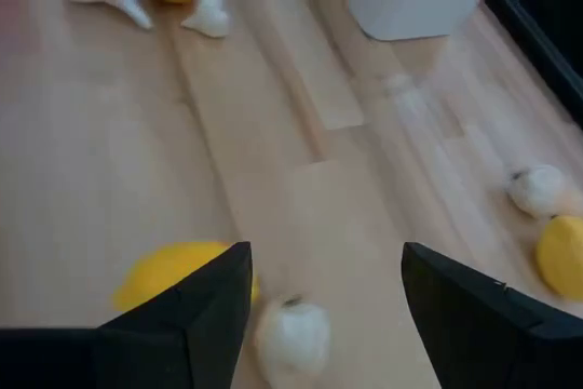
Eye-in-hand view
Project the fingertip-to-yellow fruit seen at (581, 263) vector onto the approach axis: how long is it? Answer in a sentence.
In the gripper's forward direction, the gap from the tips to the yellow fruit seen at (581, 263) measures 11.7 cm.

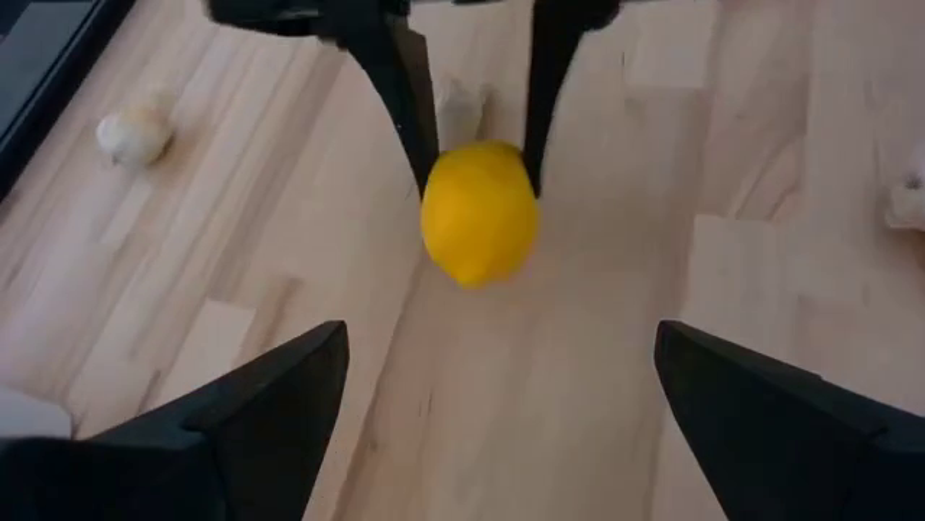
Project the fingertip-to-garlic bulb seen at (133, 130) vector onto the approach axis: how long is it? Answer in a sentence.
In the gripper's forward direction, the gap from the tips to the garlic bulb seen at (133, 130) measures 24.7 cm.

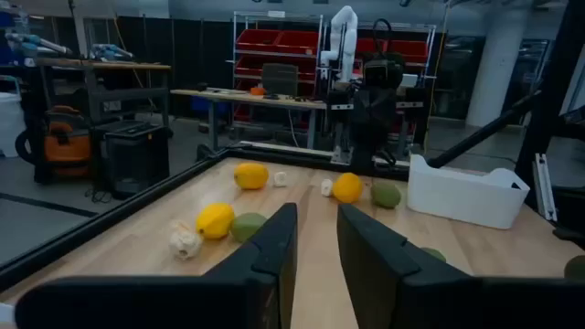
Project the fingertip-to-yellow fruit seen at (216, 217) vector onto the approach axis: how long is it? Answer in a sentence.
In the gripper's forward direction, the gap from the tips to the yellow fruit seen at (216, 217) measures 27.0 cm.

